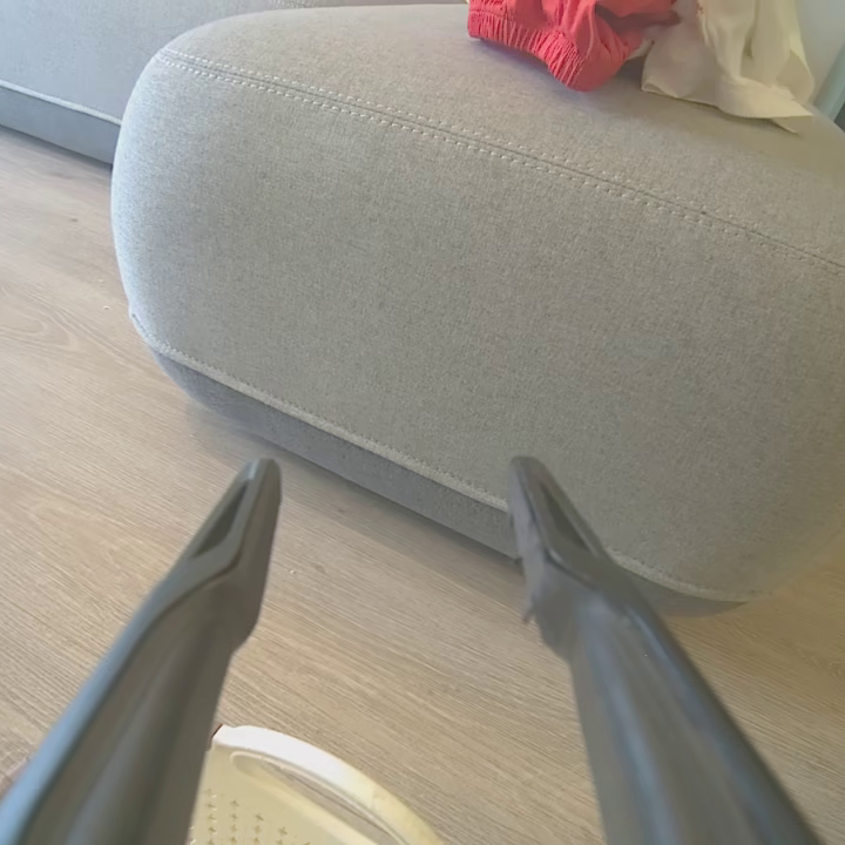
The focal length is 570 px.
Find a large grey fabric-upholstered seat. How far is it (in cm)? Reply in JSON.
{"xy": [508, 270], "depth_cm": 32.2}
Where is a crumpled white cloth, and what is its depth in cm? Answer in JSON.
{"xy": [736, 54], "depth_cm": 33.5}
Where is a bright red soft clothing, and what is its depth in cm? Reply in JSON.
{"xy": [572, 35], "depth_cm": 31.9}
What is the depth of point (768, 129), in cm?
34.5
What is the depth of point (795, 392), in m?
0.29
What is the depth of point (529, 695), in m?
0.43
